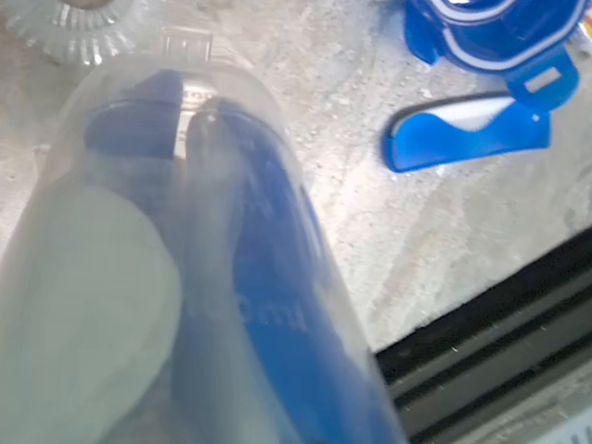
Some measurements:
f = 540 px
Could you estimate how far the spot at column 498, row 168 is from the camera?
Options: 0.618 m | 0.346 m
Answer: 0.346 m
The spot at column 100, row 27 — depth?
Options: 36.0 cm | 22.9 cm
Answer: 22.9 cm
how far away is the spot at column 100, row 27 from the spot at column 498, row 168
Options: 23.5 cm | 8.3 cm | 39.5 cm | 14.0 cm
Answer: 23.5 cm
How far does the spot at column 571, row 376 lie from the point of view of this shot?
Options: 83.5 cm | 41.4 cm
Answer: 41.4 cm
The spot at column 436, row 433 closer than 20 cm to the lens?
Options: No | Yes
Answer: No
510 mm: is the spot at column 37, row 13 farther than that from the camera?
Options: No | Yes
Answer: No
